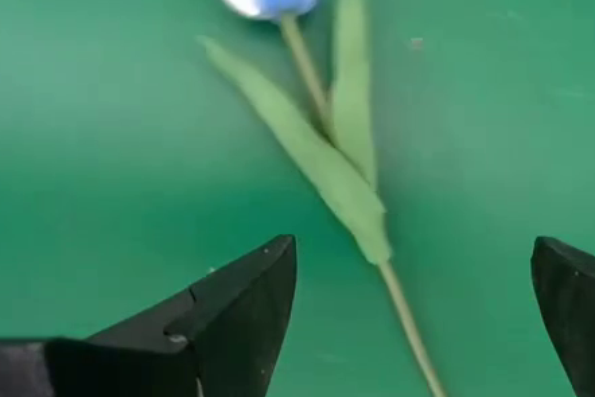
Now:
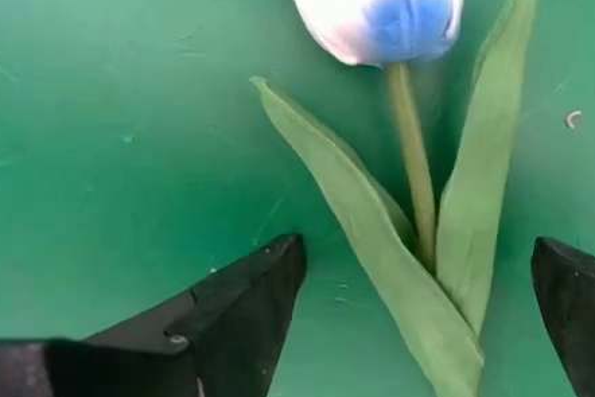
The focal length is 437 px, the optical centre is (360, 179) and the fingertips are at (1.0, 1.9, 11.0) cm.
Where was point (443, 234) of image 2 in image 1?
[337, 119]
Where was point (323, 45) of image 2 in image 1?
[235, 9]
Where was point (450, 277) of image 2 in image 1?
[345, 144]
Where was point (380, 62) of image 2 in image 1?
[271, 15]
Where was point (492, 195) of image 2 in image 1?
[359, 88]
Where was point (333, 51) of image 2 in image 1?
[241, 12]
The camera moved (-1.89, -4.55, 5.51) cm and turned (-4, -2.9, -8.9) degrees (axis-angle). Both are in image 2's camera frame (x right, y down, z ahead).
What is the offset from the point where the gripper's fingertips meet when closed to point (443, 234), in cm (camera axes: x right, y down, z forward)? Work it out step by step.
In image 1: (337, 119)
Lens distortion: small
With the camera's turn undone = (337, 119) rotated by (4, 2.9, 8.9) degrees = (371, 87)
Shift in y = 87 - 234 = -147 px
Pixels from centre = 87 - 179 = -92 px
Depth = (focal length * move down - pixels from centre * move ahead) / shift = (437 * (-4.55) - (-92) * 5.51) / (-147) = (-1988.35 - (-506.92)) / (-147) = -1481.43 / (-147) = 10.1 cm
Right of the camera = (x - centre x) * depth / focal length = (443 - 360) * 10.1 / 437 = 1.9 cm
Down from the camera = (y - centre y) * depth / focal length = (234 - 179) * 10.1 / 437 = 1.3 cm
Offset = (right, down, depth) - fingertips = (1.9, 1.3, 10.1) - (1.0, 1.9, 11.0) = (0.9, -0.6, -0.9) cm
Between the fingers? yes
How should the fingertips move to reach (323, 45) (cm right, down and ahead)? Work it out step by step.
In image 1: (235, 9)
Lens distortion: small
With the camera's turn undone = (235, 9) rotated by (4, 2.9, 8.9) degrees = (286, -41)
Shift in y = -41 - 45 = -86 px
Pixels from centre = -41 - 179 = -220 px
Depth = (focal length * move down - pixels from centre * move ahead) / shift = (437 * (-4.55) - (-220) * 5.51) / (-86) = (-1988.35 - (-1212.2)) / (-86) = -776.15 / (-86) = 9.0 cm
Right of the camera = (x - centre x) * depth / focal length = (323 - 360) * 9.0 / 437 = -0.8 cm
Down from the camera = (y - centre y) * depth / focal length = (45 - 179) * 9.0 / 437 = -2.8 cm
Offset = (right, down, depth) - fingertips = (-0.8, -2.8, 9.0) - (1.0, 1.9, 11.0) = (-1.8, -4.7, -2.0) cm
Between the fingers? no
